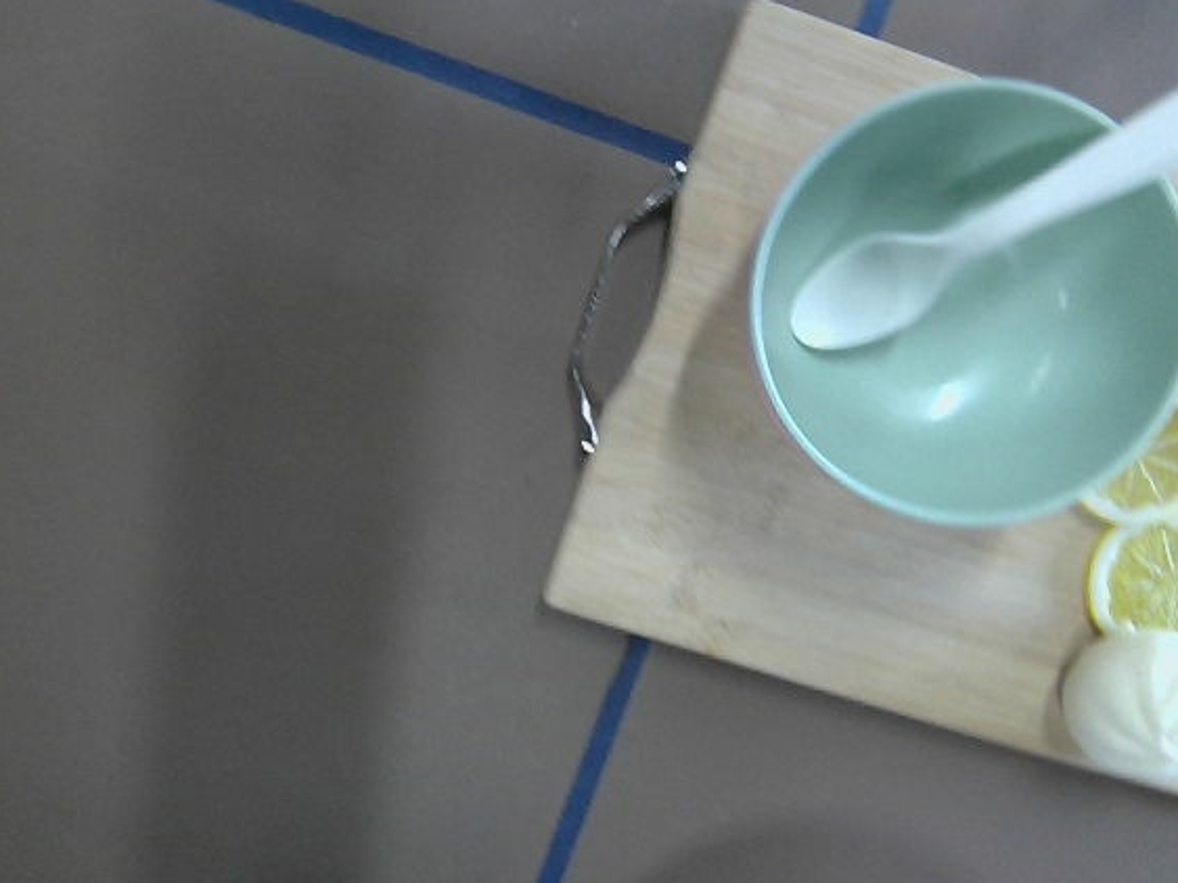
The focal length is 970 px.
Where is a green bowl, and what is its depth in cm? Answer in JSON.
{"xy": [1045, 371], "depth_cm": 32.8}
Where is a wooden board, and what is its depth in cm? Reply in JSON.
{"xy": [710, 540], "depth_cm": 36.6}
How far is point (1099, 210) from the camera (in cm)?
30.9
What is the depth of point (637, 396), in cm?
35.9
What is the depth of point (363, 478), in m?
0.368
